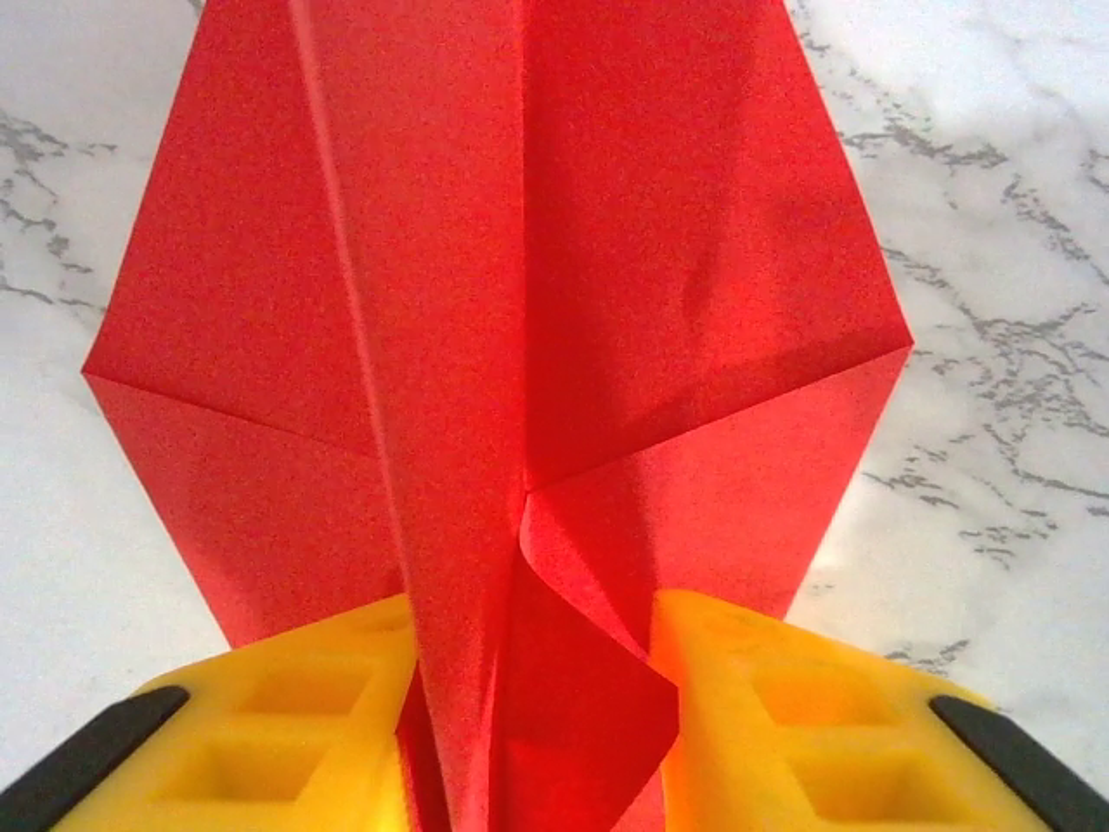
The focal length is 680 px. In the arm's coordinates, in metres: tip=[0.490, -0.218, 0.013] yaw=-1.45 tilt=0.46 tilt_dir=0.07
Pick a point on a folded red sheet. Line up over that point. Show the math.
Folded red sheet: pixel (520, 312)
Spot straight below the gripper: (559, 624)
Offset right in the picture ≈ -0.006 m
Offset up in the picture ≈ 0.043 m
Picture right, in the arm's axes = (cos(yaw), sin(yaw)) = (cos(-1.45), sin(-1.45)) = (0.121, -0.993)
Picture up, in the arm's axes = (-sin(yaw), cos(yaw)) = (0.993, 0.121)
Move = offset right · picture right + offset up · picture up = -0.006 · (0.121, -0.993) + 0.043 · (0.993, 0.121) = (0.042, 0.011) m
Goal = tip + move = (0.490, -0.218) + (0.042, 0.011) = (0.532, -0.207) m
Length of the move = √(0.042² + 0.011²) = 0.043 m
Lined up before moving (within 0.02 m)? 0.043 ≥ 0.02, so no
